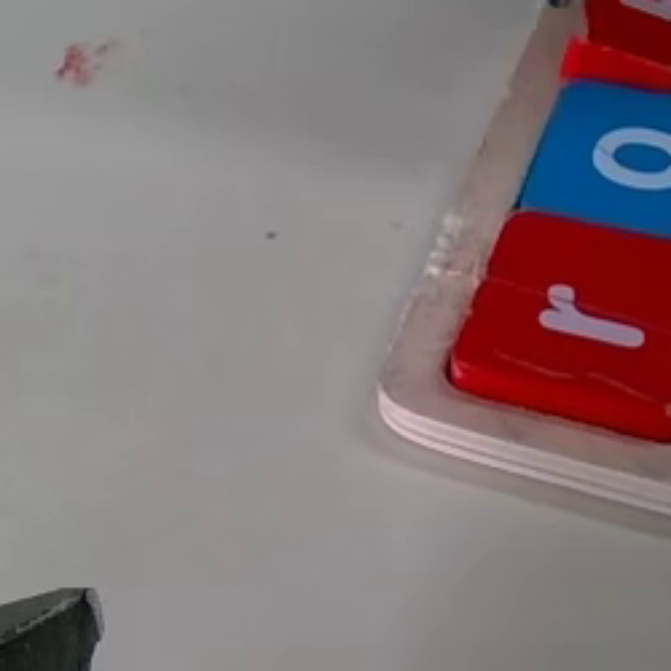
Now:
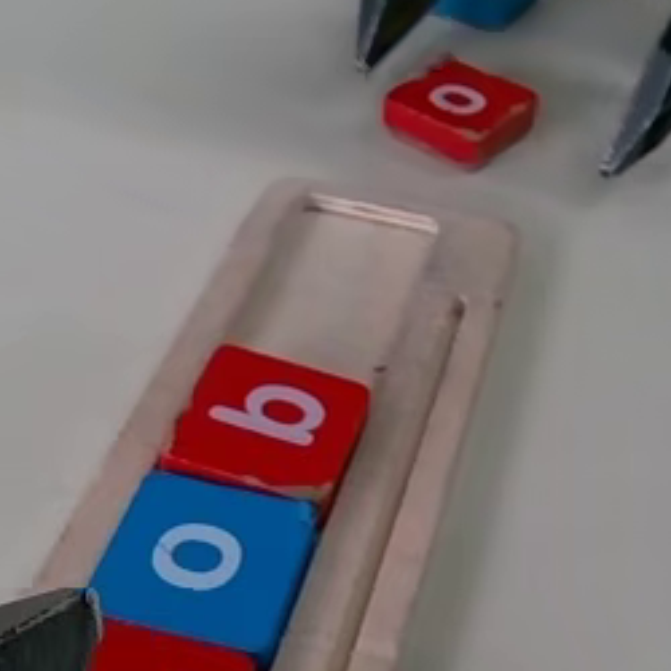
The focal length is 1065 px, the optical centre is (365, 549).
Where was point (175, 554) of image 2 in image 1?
[618, 156]
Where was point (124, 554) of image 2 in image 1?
[558, 155]
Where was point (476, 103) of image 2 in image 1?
out of view
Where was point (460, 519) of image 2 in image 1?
out of view
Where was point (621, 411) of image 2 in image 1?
out of view
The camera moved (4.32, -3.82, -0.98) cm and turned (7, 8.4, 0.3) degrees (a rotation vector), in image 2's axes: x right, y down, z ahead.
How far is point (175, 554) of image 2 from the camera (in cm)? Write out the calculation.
Same point in image 1: (618, 156)
Lens distortion: small
Without the rotation = (618, 156) rotated by (-7, -8.4, -0.3) degrees = (450, 305)
Parallax in x = 450 - 175 = 275 px
Pixels from centre = 450 - 365 = 85 px
Depth = (focal length × move right - pixels from centre × move ahead) / parallax = (1065 × 4.32 - 85 × (-0.98)) / 275 = (4600.8 - (-83.3)) / 275 = 4684.1 / 275 = 17.0 cm
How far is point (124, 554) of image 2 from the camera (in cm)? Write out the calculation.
Same point in image 1: (558, 155)
Lens distortion: small
Without the rotation = (558, 155) rotated by (-7, -8.4, -0.3) degrees = (394, 302)
Parallax in x = 394 - 124 = 270 px
Pixels from centre = 394 - 365 = 29 px
Depth = (focal length × move right - pixels from centre × move ahead) / parallax = (1065 × 4.32 - 29 × (-0.98)) / 270 = (4600.8 - (-28.42)) / 270 = 4629.22 / 270 = 17.1 cm
